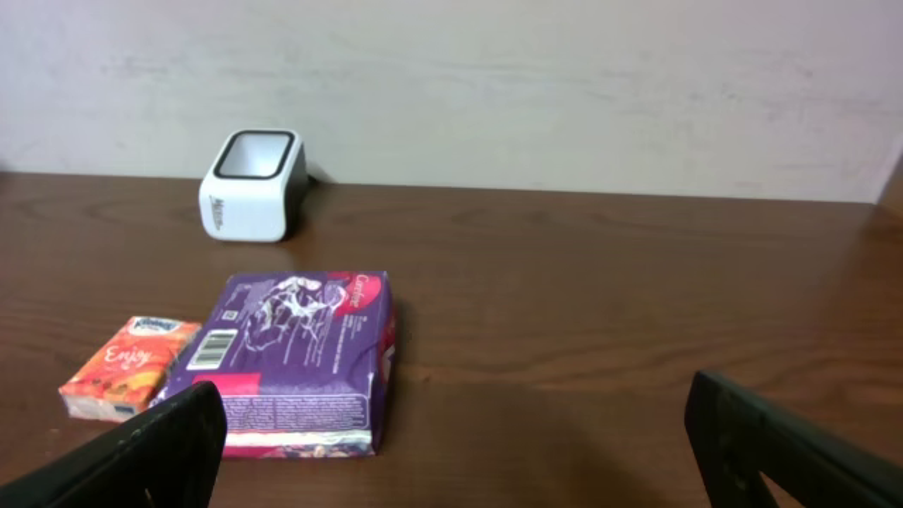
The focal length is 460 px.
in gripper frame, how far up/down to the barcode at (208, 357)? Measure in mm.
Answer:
91 millimeters down
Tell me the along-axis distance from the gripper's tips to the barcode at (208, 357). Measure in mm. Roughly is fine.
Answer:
138 millimeters
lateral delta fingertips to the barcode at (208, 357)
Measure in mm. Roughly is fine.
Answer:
137 millimeters left
